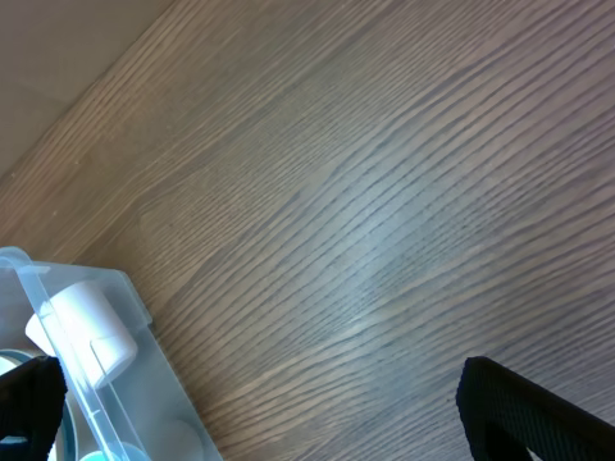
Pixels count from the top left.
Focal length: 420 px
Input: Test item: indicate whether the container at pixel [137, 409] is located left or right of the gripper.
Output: Left.
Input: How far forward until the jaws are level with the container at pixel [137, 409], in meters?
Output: 0.191 meters.
